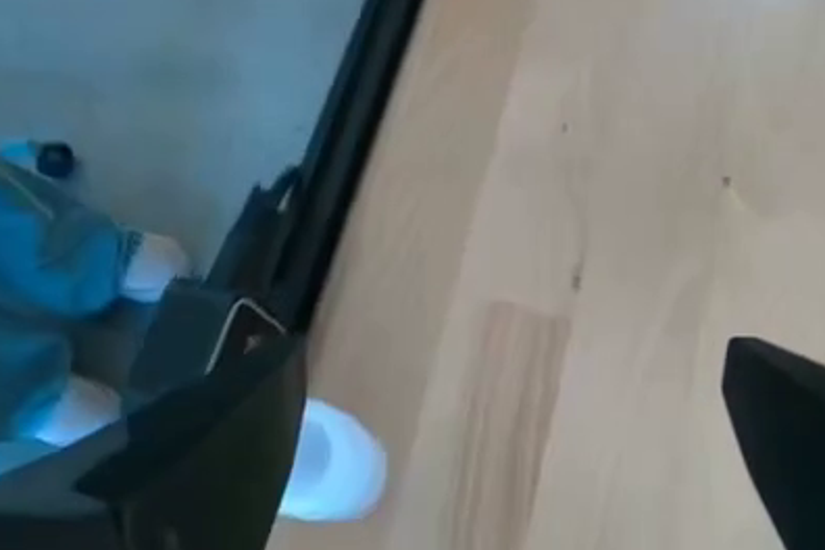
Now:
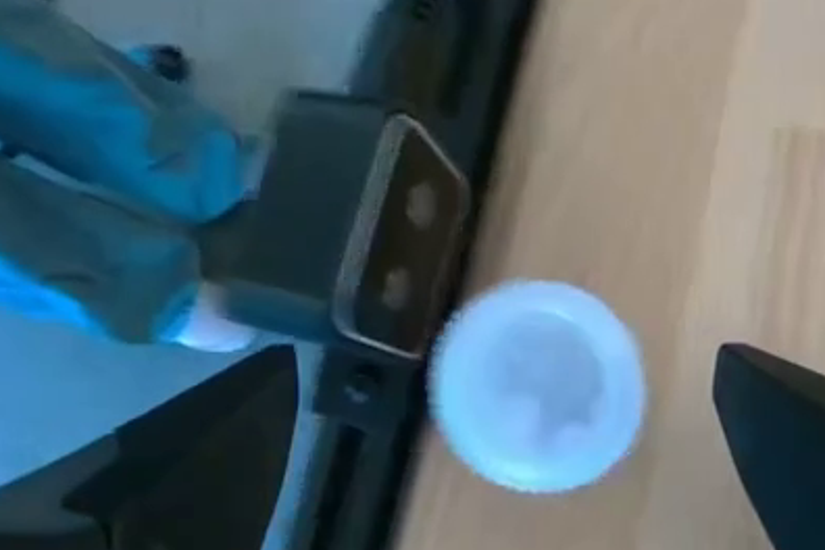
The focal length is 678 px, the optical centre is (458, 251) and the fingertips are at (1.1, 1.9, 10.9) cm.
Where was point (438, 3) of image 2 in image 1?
[277, 215]
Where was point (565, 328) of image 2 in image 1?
[320, 434]
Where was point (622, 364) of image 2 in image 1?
[349, 460]
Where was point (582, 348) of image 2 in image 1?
[322, 448]
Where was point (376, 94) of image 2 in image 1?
[226, 284]
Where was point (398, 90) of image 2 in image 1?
[242, 283]
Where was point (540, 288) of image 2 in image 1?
[321, 407]
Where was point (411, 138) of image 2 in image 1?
[249, 312]
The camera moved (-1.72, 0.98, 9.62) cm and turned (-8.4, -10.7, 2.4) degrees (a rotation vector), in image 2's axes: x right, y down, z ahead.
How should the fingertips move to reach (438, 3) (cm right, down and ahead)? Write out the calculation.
Same point in image 1: (277, 215)
Lens distortion: small
Without the rotation = (277, 215) rotated by (8.4, 10.7, -2.4) degrees = (402, 121)
Parallax in y = 121 − 3 = 118 px
Pixels from centre = 121 − 251 = -130 px
Depth = (focal length × move down − pixels from centre × move ahead) ÷ parallax = (678 × 0.98 − (-130) × 9.62) ÷ 118 = (664.44 − (-1250.6)) ÷ 118 = 1915.04 ÷ 118 = 16.2 cm
Right of the camera = (x − centre x) × depth ÷ focal length = (438 − 458) × 16.2 ÷ 678 = -0.5 cm
Down from the camera = (y − centre y) × depth ÷ focal length = (3 − 251) × 16.2 ÷ 678 = -5.9 cm
From the fingertips = (right, down, depth) − fingertips = (-0.5, -5.9, 16.2) − (1.1, 1.9, 10.9) = (-1.6, -7.8, 5.3) cm
Between the fingers? no
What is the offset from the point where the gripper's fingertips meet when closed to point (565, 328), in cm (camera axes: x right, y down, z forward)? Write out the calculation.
Same point in image 1: (320, 434)
Lens distortion: small
Without the rotation = (320, 434) rotated by (8.4, 10.7, -2.4) degrees = (456, 331)
Parallax in x = 456 − 565 = -109 px
Pixels from centre = 456 − 458 = -2 px
Depth = (focal length × move right − pixels from centre × move ahead) ÷ parallax = (678 × (-1.72) − (-2) × 9.62) ÷ (-109) = (-1166.16 − (-19.24)) ÷ (-109) = -1146.92 ÷ (-109) = 10.5 cm
Right of the camera = (x − centre x) × depth ÷ focal length = (565 − 458) × 10.5 ÷ 678 = 1.7 cm
Down from the camera = (y − centre y) × depth ÷ focal length = (328 − 251) × 10.5 ÷ 678 = 1.2 cm
From the fingertips = (right, down, depth) − fingertips = (1.7, 1.2, 10.5) − (1.1, 1.9, 10.9) = (0.6, -0.7, -0.4) cm
Between the fingers? yes
